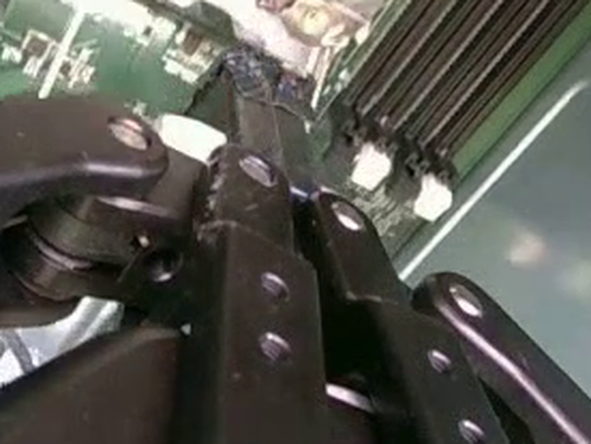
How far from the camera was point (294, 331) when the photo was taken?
0.09 meters

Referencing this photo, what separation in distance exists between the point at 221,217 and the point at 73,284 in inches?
0.82

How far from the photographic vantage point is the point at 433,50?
22.1 centimetres

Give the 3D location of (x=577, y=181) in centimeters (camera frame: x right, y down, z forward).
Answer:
(6.7, -1.0, 21.5)

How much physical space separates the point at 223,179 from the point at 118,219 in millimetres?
16

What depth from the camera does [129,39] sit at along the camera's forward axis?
215mm

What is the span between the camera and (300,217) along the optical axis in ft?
0.44

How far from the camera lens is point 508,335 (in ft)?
0.40

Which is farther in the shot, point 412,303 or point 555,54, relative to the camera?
point 555,54

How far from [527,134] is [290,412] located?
17.7 centimetres

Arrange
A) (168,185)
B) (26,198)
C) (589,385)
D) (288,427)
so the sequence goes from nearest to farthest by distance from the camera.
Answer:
1. (288,427)
2. (26,198)
3. (168,185)
4. (589,385)

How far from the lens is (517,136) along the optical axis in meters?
0.24

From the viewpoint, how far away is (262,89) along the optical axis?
0.16 metres

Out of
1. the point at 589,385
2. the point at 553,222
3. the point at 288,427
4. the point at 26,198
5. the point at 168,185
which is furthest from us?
the point at 553,222

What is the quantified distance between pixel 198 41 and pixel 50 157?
12.5 cm

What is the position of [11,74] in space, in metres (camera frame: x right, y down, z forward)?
(-0.075, -0.039, 0.217)

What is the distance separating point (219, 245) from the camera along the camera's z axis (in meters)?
0.10

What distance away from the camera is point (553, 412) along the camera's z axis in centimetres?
11.0

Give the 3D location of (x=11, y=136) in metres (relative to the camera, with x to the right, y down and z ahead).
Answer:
(-0.034, -0.010, 0.097)

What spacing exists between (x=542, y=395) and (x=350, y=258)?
0.03m

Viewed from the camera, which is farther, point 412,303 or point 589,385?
point 589,385

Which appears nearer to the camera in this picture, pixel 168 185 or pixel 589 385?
pixel 168 185
